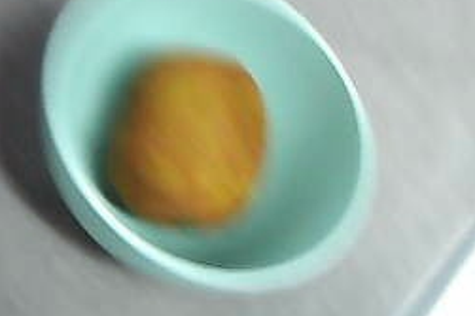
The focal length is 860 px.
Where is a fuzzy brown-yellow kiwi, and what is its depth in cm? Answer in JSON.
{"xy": [190, 140], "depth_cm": 30.3}
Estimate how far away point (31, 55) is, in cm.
32.7
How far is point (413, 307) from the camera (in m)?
0.386
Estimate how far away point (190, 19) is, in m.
0.336
